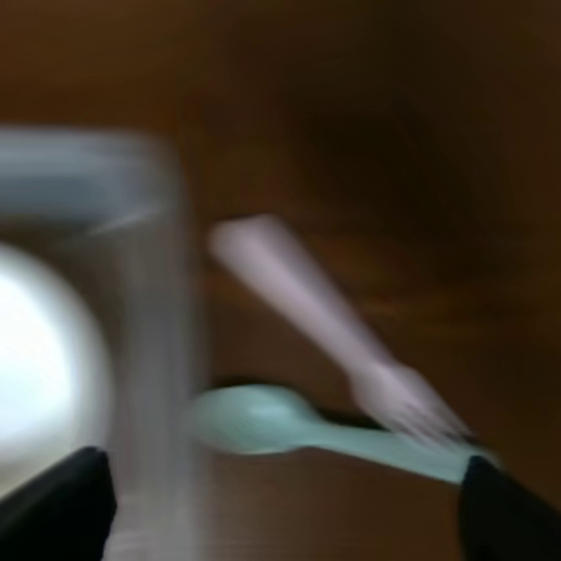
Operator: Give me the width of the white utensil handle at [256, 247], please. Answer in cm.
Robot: 3.0 cm or so.
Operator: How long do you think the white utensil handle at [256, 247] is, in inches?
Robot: It's 4.3 in long.
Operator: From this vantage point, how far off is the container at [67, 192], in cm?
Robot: Approximately 26.4 cm.
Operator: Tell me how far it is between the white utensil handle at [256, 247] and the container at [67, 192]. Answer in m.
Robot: Roughly 0.096 m.
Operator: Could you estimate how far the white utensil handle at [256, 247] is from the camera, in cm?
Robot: Estimated at 27.9 cm.
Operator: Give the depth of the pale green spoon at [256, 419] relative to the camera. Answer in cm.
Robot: Estimated at 27.0 cm.
